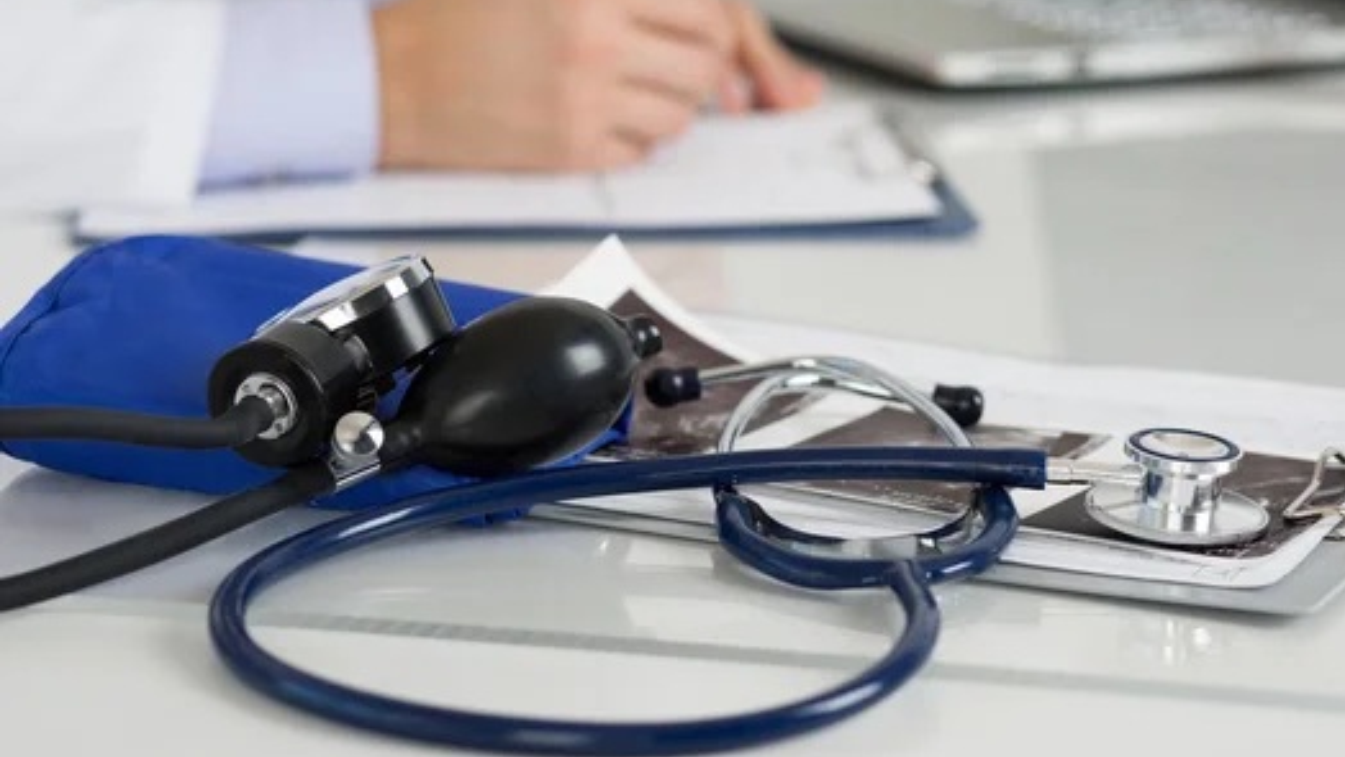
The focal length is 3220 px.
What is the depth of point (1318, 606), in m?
0.750
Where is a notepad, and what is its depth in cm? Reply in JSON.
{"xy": [632, 204], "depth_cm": 112.4}
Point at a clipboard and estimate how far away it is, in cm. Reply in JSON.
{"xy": [1274, 599], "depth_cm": 75.3}
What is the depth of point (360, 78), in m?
1.179
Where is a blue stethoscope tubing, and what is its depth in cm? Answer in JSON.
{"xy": [732, 532], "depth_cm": 76.8}
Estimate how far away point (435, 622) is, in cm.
74.6
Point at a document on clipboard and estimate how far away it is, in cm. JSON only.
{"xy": [1015, 416], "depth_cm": 86.3}
